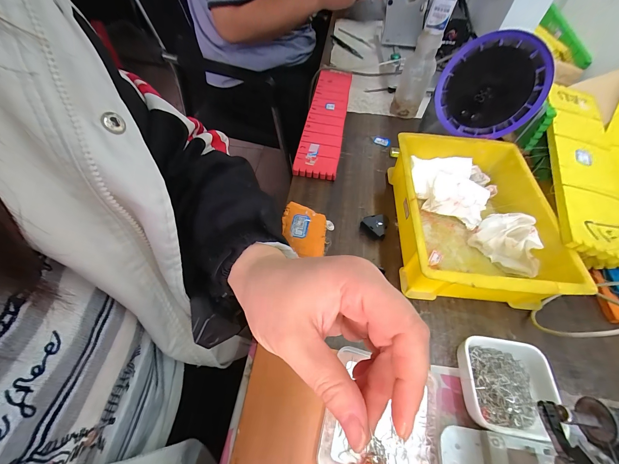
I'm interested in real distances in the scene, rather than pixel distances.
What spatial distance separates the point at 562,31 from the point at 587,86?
1.054 feet

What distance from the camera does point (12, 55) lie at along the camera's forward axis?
0.131m

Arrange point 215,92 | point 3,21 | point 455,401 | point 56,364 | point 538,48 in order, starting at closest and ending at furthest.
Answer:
point 3,21 < point 56,364 < point 455,401 < point 538,48 < point 215,92

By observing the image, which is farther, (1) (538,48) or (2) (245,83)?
(2) (245,83)

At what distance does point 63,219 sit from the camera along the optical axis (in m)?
0.151

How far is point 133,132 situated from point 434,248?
359 millimetres

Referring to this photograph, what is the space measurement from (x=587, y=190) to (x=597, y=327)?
170 millimetres

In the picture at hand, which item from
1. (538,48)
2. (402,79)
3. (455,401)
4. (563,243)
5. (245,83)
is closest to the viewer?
(455,401)

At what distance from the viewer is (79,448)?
0.170 m

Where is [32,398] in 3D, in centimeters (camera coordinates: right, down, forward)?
(-16.3, 9.8, 15.2)

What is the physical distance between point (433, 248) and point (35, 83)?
0.401 meters

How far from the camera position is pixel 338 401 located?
0.127 metres

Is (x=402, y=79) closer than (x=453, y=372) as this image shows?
No

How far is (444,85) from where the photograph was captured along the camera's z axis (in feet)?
1.438

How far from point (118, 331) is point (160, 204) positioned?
105 millimetres

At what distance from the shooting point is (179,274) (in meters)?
0.221

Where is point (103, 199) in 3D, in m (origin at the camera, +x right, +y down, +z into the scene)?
(-0.134, -0.021, 0.168)

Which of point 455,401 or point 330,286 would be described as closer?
point 330,286

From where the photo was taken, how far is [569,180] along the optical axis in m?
0.332

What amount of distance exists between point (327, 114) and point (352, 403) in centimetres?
51.8

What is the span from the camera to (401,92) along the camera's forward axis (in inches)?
21.06

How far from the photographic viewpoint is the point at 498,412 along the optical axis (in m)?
0.246

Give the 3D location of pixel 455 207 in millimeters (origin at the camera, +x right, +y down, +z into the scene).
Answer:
(203, -35, 363)
